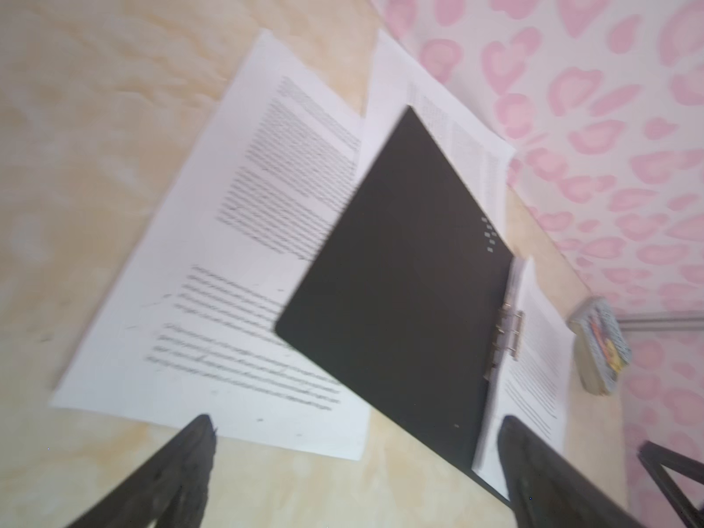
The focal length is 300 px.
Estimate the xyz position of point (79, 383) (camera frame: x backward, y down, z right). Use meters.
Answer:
(-0.156, 0.059, -0.143)

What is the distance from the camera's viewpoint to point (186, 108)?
0.213 metres

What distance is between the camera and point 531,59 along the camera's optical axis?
1.273 feet

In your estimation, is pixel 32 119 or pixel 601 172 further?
pixel 601 172

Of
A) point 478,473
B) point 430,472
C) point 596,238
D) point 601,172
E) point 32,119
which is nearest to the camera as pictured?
point 32,119

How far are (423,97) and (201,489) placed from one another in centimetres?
43.4

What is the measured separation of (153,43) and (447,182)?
1.071 feet

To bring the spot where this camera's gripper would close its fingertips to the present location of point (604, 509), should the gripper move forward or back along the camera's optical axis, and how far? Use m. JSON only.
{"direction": "back", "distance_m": 0.036}

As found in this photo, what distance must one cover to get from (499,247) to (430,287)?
0.596 feet

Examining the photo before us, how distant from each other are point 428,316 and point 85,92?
0.323m

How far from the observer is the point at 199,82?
222mm

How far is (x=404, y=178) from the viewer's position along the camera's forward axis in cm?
33.9

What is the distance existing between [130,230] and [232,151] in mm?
89

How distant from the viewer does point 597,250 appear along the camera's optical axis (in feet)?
2.009

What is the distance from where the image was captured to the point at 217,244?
8.22 inches

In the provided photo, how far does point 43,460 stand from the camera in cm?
14.5

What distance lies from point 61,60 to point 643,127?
2.061ft

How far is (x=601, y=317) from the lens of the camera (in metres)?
0.617

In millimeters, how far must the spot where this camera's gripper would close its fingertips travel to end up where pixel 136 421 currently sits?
145

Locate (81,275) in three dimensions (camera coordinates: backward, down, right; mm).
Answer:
(-164, 6, -149)

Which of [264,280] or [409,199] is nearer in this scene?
[264,280]

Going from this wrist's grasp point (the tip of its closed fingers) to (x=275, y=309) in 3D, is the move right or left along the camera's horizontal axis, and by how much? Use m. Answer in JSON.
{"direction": "left", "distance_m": 0.058}

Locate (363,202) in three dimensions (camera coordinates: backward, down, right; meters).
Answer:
(-0.296, -0.058, 0.011)

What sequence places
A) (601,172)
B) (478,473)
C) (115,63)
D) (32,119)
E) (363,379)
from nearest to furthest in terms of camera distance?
(32,119) → (115,63) → (363,379) → (478,473) → (601,172)

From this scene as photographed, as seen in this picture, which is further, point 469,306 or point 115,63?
point 469,306

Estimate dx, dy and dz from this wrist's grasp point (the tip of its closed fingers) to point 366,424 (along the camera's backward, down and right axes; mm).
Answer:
(-162, 80, 13)

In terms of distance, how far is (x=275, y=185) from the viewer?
24.3 cm
